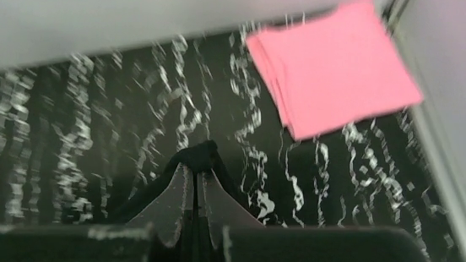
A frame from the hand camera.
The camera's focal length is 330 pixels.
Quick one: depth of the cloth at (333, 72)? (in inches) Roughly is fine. approximately 23 inches
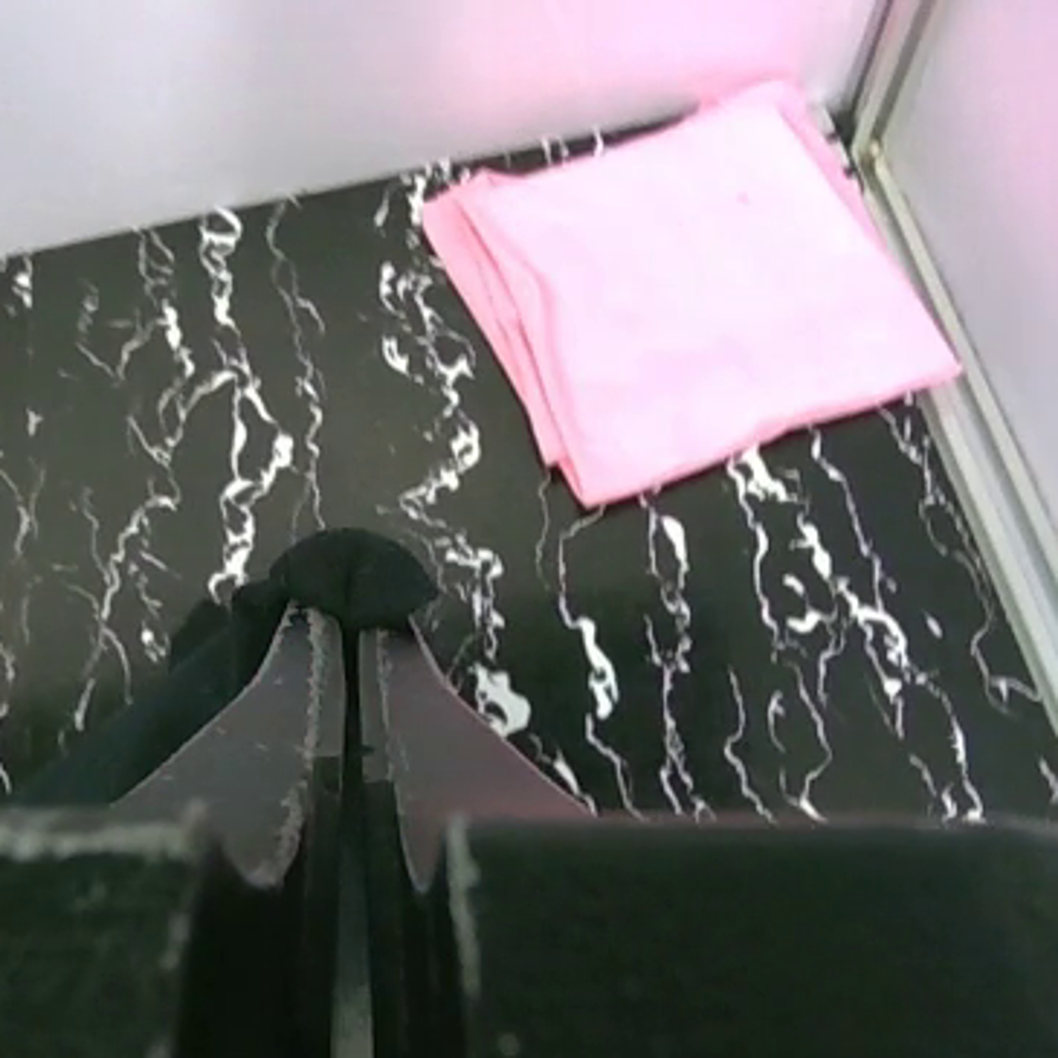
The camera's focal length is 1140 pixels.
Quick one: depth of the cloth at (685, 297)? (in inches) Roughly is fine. approximately 26 inches
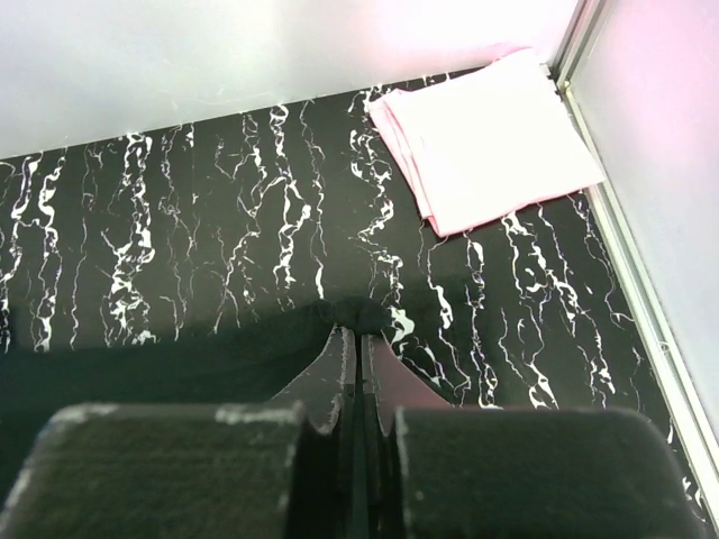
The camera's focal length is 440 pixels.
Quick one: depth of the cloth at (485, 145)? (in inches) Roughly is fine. approximately 22 inches
